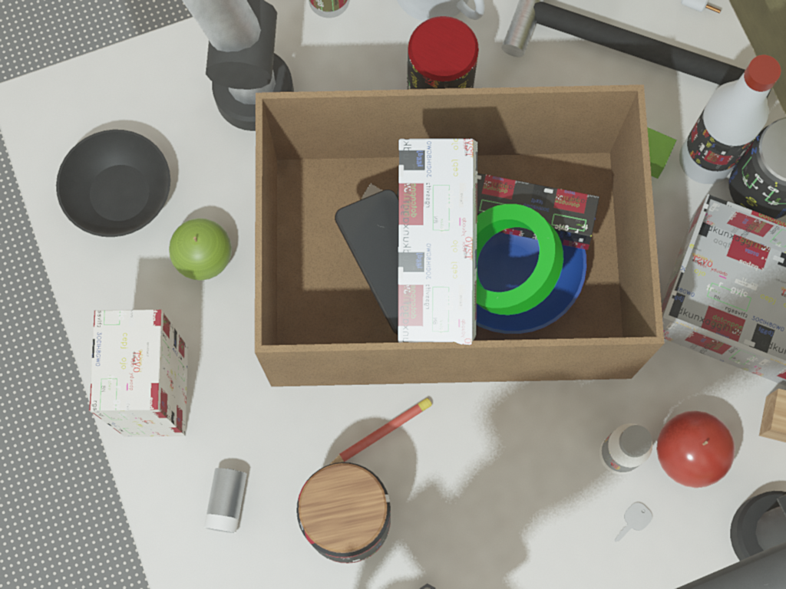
Prompt: Work out how far the surface at (291, 241) is from the camera's viewpoint.
Response: 4.6 ft.

Prompt: What is the depth value of the can at (442, 55)?
Response: 4.4 ft.

Prompt: Please report the distance between the lens and the surface at (536, 148).
Response: 4.6 ft.

Prompt: In this photo, does the key at (635, 519) lie less than 8 ft from the point the shot was taken from?
Response: Yes.

Prompt: What's the range from the camera to the jar at (344, 512)?
Response: 3.9 ft.

Prompt: How far is it from the jar at (344, 512) over to the key at (635, 519)?
Response: 1.1 ft.

Prompt: Depth estimate for the surface at (579, 225), please.
Response: 4.3 ft.

